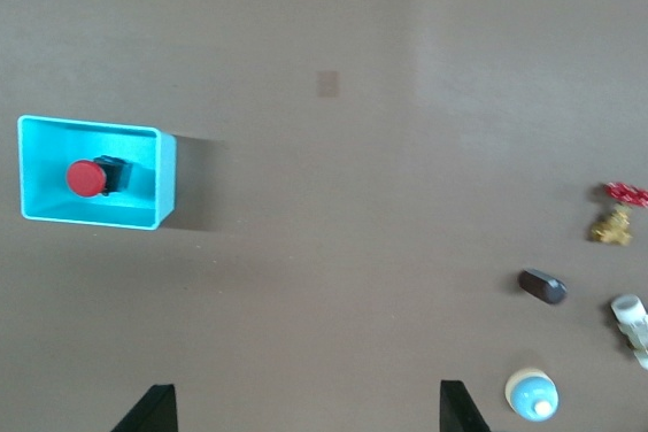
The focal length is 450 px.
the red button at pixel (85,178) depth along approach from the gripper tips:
29.9 cm
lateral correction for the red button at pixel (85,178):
left
